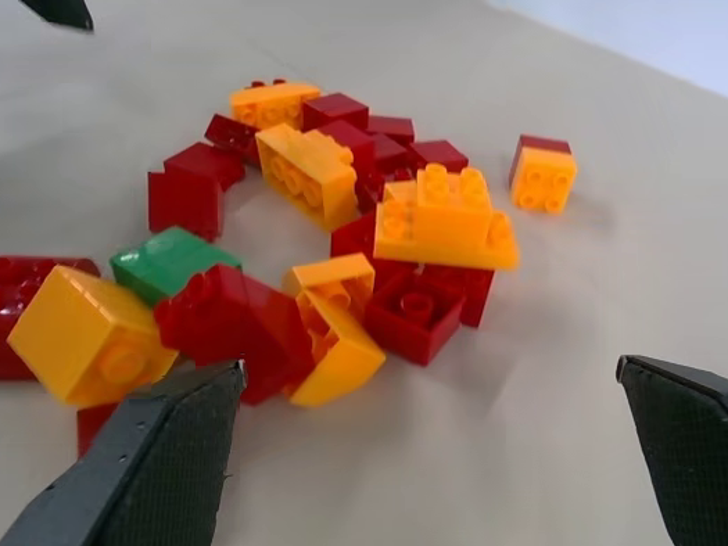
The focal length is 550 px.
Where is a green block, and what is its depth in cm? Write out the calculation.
Position in the image: (157, 269)
Endpoints: (122, 284), (211, 245)
Apparent span = sqrt((211 - 122)**2 + (284 - 245)**2) = 97 px
Actual span ~ 3.7 cm
Distance = focal length * actual span / apparent span = 550 * 3.7 / 97 = 21.0 cm
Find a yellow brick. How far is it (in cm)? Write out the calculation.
Position in the image: (86, 336)
Endpoints: (45, 385), (134, 296)
Apparent span = sqrt((134 - 45)**2 + (385 - 296)**2) = 126 px
Actual span ~ 4.1 cm
Distance = focal length * actual span / apparent span = 550 * 4.1 / 126 = 17.9 cm
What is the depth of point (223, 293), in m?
0.170
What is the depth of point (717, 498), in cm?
7.3
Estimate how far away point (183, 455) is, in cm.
7.4
